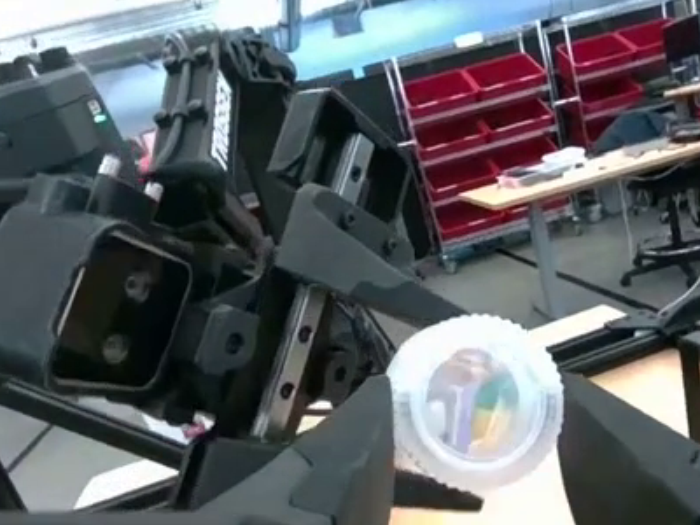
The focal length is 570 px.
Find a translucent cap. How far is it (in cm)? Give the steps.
Position in the image: (471, 370)
Opposite edges: (467, 315), (488, 491)
Size in the image = √((488 − 467)² + (491 − 315)²) = 177 px
True size ≈ 3.2 cm
Depth = focal length × true size / size in the image = 570 × 3.2 / 177 = 10.3 cm
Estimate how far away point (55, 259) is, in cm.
14.6
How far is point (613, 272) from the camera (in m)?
3.67
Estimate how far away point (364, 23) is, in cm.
485.3
